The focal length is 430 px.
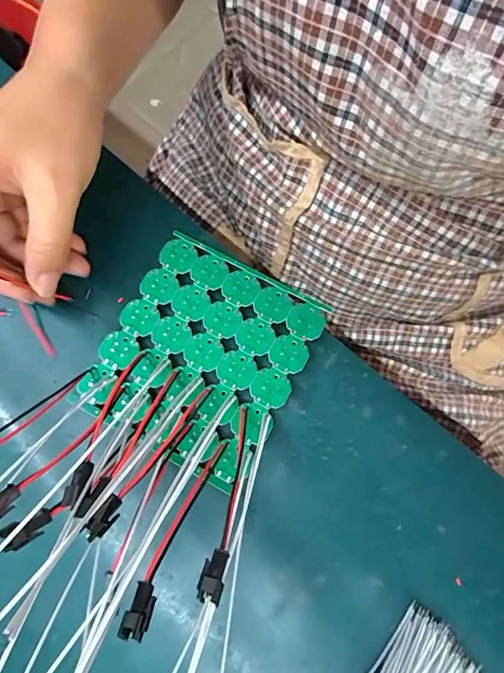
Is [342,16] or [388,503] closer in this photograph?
[342,16]

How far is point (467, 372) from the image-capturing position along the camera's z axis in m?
0.347

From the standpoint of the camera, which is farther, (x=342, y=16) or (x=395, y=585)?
(x=395, y=585)

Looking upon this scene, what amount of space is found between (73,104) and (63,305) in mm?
110

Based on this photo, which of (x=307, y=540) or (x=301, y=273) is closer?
(x=307, y=540)

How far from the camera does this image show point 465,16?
0.150 metres

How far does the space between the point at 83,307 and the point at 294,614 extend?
0.207m

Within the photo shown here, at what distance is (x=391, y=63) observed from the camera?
0.179m

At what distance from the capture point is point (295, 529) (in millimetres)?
230

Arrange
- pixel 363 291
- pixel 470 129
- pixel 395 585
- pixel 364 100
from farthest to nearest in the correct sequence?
pixel 363 291 → pixel 395 585 → pixel 364 100 → pixel 470 129

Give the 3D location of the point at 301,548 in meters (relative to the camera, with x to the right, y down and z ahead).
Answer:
(0.026, 0.113, 0.227)

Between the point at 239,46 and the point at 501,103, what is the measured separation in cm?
14.0

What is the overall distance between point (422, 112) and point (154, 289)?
16.5cm

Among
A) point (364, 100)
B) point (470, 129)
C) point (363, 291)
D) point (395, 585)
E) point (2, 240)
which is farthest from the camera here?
point (363, 291)

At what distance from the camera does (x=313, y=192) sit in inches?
11.40

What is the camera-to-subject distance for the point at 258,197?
0.995 feet

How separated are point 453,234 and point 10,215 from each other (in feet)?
0.883

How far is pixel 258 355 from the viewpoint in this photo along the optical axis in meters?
0.246

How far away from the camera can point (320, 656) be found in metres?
0.215

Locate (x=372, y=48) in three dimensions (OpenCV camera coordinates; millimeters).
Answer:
(52, -123, 182)

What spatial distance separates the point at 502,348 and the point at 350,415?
0.170 meters

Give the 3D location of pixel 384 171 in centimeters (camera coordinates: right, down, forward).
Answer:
(7.1, -8.9, 22.9)

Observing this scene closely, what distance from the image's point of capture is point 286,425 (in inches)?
9.53
